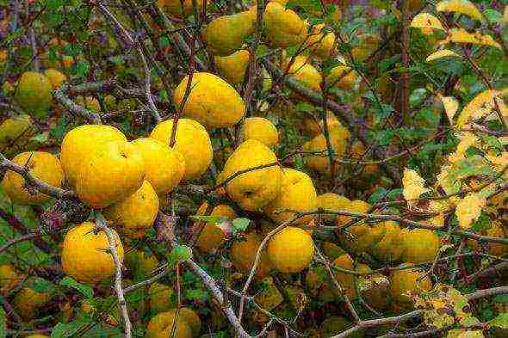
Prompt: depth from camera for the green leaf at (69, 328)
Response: As far as I can tell, the green leaf at (69, 328) is 29.5 inches from the camera.

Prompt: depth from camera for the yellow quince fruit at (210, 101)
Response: As far as I can tell, the yellow quince fruit at (210, 101) is 31.4 inches from the camera.

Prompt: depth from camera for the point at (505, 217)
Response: As far as I can tell, the point at (505, 217) is 33.1 inches from the camera.

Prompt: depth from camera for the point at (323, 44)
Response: As far as I can tell, the point at (323, 44) is 41.5 inches from the camera.

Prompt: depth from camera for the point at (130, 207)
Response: As far as I can tell, the point at (130, 207) is 27.2 inches from the camera.

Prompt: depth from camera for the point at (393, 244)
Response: As far as I can tell, the point at (393, 244) is 34.5 inches from the camera.

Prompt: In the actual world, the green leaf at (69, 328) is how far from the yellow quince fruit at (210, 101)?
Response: A straight line from the green leaf at (69, 328) to the yellow quince fruit at (210, 101) would be 7.9 inches long.

